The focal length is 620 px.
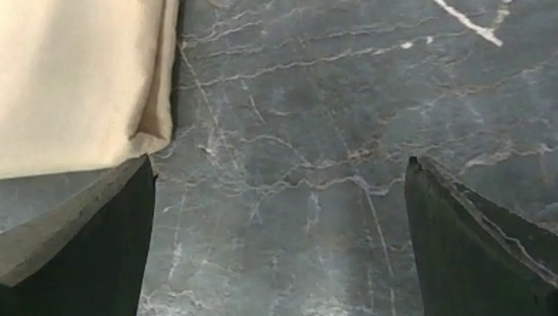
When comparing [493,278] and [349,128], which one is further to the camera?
[349,128]

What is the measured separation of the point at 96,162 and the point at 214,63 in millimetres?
63

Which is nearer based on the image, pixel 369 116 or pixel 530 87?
pixel 530 87

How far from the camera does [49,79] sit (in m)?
0.268

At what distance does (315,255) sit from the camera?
0.635ft

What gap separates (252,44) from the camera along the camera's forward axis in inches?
8.58

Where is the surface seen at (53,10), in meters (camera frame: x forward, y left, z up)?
(0.275, 0.102, 0.067)

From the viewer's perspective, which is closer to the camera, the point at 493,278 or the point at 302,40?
the point at 493,278

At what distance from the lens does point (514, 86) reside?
0.172 m

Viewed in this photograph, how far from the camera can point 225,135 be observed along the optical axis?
0.217m

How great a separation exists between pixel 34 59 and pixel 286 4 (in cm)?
12.9

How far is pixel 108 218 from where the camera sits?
111 millimetres

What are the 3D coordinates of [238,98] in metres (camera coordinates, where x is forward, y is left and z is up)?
(0.217, 0.014, 0.021)

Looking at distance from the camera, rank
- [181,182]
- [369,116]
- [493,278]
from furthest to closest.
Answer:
[181,182] > [369,116] > [493,278]

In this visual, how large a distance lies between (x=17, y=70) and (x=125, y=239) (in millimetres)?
188

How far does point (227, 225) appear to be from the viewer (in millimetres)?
211

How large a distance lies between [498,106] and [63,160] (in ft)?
0.564

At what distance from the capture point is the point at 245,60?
0.218m

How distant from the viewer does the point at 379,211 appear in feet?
0.609

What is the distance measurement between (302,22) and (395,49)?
0.118 feet

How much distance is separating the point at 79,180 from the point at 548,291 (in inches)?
8.23

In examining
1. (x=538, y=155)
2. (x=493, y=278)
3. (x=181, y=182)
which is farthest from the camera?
(x=181, y=182)

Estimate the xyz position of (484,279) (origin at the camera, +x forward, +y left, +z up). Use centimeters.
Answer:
(9.2, -3.0, -1.8)
